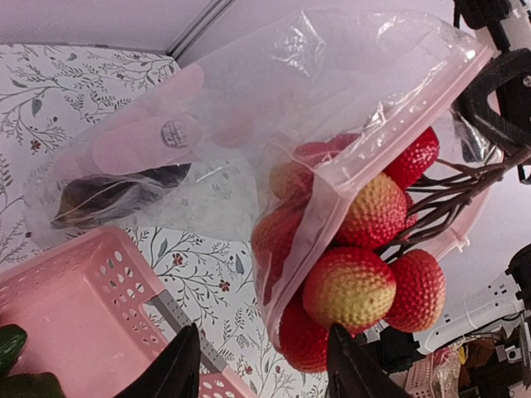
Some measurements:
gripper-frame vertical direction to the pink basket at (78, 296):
down
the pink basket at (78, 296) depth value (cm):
20.6
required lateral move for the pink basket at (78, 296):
left
